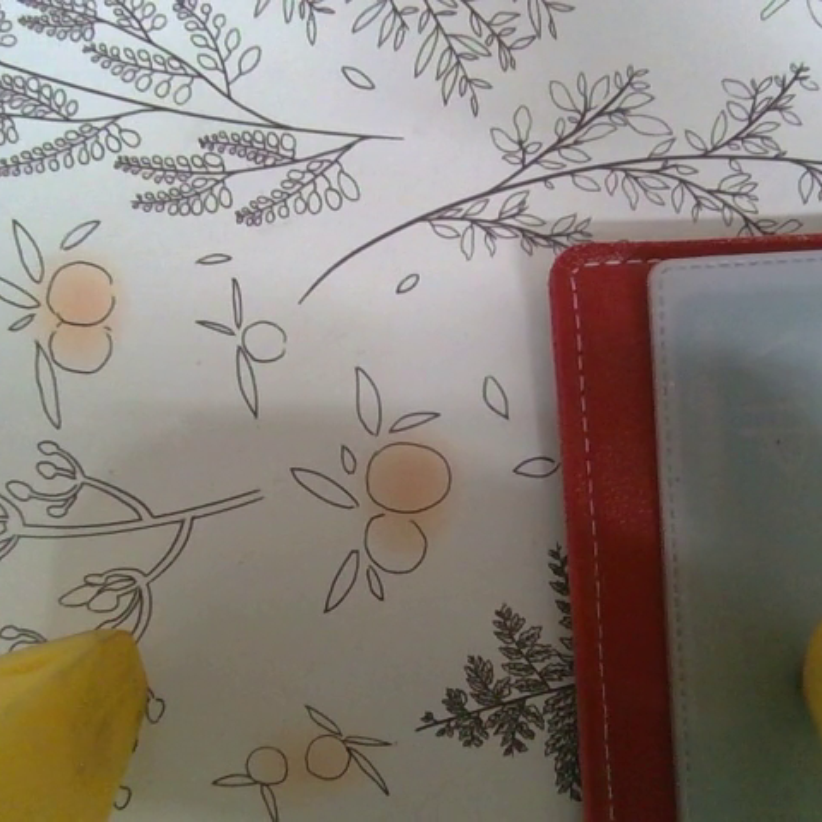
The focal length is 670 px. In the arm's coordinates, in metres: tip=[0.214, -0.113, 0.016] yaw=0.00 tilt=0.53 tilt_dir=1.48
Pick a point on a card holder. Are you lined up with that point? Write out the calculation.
Card holder: at (608, 516)
Spot straight below the gripper: (469, 643)
Error right in the image ≈ 0.020 m
Error up in the image ≈ 0.019 m
Image right, in the arm's axes = (cos(yaw), sin(yaw)) = (cos(0.00), sin(0.00)) = (1.000, 0.000)
Image up, in the arm's axes = (-sin(yaw), cos(yaw)) = (0.000, 1.000)
Move = error right × image right + error up × image up = 0.020 × (1.000, 0.000) + 0.019 × (0.000, 1.000) = (0.020, 0.019) m
Target = tip + move = (0.214, -0.113) + (0.020, 0.019) = (0.234, -0.094) m
Distance to move = √(0.020² + 0.019²) = 0.028 m
Lined up (within 0.02 m)? 0.028 ≥ 0.02, so no
